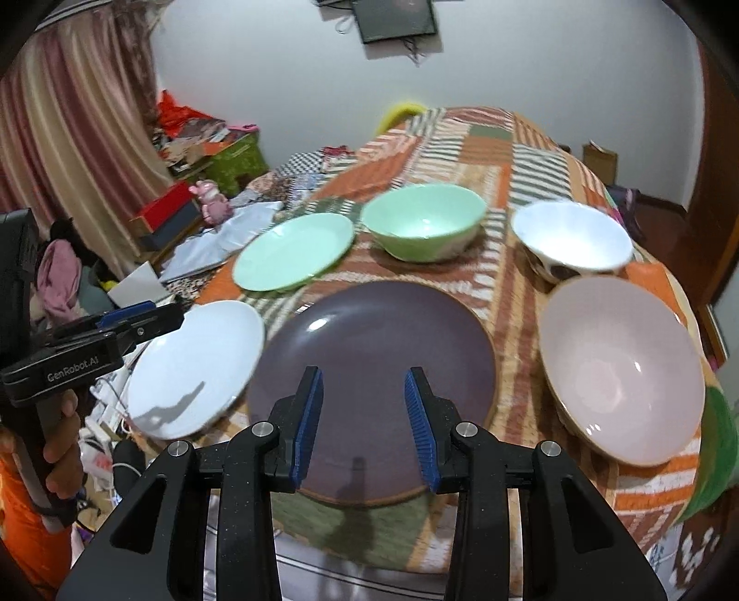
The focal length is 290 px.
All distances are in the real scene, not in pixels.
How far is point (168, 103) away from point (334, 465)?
244.4 cm

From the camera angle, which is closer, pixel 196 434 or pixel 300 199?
pixel 196 434

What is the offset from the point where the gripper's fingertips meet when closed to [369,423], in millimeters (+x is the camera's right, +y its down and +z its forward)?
(4, 42, 54)

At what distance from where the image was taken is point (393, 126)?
1.379 meters

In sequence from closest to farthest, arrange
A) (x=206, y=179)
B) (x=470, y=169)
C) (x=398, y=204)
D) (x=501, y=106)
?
1. (x=398, y=204)
2. (x=470, y=169)
3. (x=501, y=106)
4. (x=206, y=179)

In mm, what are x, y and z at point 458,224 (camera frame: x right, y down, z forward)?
(117, -100, 322)

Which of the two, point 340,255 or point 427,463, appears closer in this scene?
point 427,463

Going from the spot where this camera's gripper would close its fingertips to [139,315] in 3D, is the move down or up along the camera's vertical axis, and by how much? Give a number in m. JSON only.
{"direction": "up", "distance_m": 0.031}

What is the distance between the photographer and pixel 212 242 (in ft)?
2.736

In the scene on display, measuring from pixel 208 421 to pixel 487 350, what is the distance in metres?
0.232

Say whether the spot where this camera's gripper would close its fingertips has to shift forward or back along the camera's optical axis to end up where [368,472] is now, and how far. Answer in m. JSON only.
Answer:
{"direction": "forward", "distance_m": 0.024}

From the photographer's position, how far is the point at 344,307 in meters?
0.260

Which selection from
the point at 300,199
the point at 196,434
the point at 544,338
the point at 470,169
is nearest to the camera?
the point at 544,338

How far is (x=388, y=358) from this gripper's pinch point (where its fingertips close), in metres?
0.090

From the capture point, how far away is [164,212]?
91.6cm

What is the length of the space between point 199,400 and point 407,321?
0.700 feet

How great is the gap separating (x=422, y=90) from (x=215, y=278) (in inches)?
58.29

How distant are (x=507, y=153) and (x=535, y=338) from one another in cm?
46.8

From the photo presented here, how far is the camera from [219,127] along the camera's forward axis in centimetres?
148.0

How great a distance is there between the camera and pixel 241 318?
0.310m

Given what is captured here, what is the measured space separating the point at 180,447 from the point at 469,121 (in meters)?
0.810

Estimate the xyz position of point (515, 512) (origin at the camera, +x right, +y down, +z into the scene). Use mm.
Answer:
(89, 119, 115)

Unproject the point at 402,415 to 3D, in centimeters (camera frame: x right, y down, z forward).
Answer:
(2.7, 7.2, 18.0)

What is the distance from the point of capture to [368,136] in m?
1.489

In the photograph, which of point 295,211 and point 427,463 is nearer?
point 427,463

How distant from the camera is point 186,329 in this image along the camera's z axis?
325 millimetres

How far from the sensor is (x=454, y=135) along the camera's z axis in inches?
21.88
